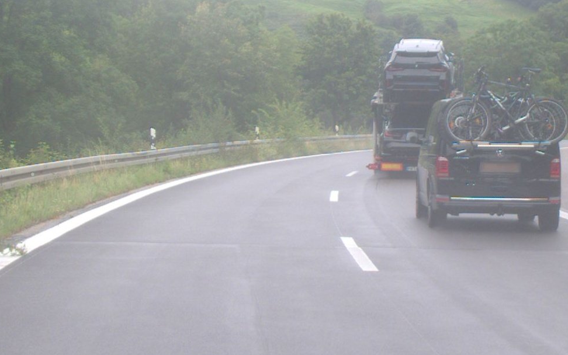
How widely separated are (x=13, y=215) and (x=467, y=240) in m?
6.09

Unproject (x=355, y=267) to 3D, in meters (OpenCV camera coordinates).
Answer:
(0.75, 0.95, 21.39)

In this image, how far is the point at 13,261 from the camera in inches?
836

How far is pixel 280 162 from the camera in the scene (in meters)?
70.9

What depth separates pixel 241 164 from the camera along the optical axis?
63.4 meters

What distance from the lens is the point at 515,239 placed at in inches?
1084

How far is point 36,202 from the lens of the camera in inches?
1152

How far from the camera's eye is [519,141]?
27565 mm

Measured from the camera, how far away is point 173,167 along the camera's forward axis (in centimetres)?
5113

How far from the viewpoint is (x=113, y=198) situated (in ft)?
120

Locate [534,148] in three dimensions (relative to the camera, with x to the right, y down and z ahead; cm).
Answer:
(337, -40, 2710)

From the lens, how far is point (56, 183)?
1327 inches

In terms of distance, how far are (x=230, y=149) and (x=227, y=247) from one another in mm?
40220

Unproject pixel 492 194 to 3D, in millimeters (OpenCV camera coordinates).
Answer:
(2856, 224, 27539)
